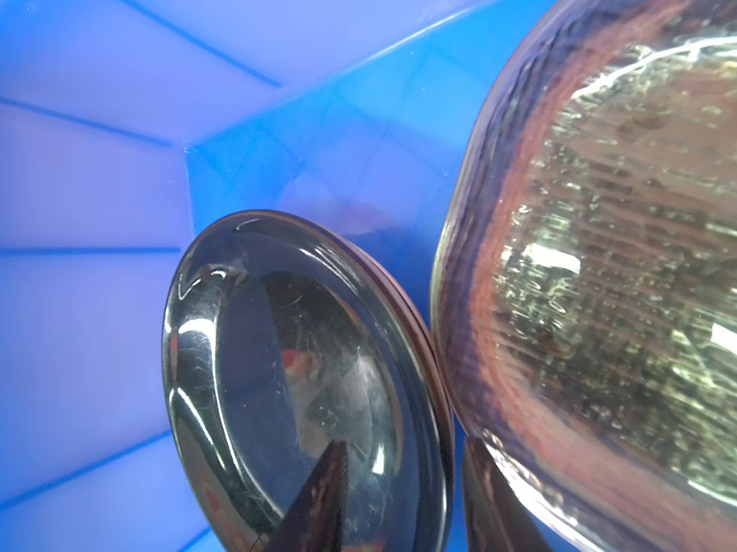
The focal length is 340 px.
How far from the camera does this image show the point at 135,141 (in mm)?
199

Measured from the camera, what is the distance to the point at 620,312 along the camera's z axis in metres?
0.091

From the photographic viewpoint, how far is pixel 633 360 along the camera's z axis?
0.089 meters

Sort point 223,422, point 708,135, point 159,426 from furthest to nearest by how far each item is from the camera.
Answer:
point 159,426
point 223,422
point 708,135

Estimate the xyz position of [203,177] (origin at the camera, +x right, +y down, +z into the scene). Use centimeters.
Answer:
(-9.8, -5.6, 21.5)

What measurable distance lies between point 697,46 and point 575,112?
28mm

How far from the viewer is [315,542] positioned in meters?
0.065

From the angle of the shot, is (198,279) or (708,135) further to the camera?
(198,279)

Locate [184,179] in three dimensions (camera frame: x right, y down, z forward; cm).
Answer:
(-11.1, -5.6, 22.0)

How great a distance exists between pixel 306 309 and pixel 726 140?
5.06 inches

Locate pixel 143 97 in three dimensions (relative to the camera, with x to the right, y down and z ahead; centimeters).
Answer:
(-10.3, -7.7, 16.6)

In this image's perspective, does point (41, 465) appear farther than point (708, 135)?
Yes

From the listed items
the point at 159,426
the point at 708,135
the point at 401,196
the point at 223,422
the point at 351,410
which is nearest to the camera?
the point at 708,135

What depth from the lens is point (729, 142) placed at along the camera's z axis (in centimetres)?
7.3

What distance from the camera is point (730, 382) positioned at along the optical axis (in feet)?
0.255

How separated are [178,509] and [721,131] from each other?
26.9 centimetres

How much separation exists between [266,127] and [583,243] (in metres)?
0.161

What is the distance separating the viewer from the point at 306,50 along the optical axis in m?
0.141

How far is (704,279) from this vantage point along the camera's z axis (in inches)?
3.14

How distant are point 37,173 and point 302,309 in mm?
141

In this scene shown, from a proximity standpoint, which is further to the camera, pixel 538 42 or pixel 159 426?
pixel 159 426

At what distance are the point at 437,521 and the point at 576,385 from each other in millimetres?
56

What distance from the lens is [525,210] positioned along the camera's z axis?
97mm
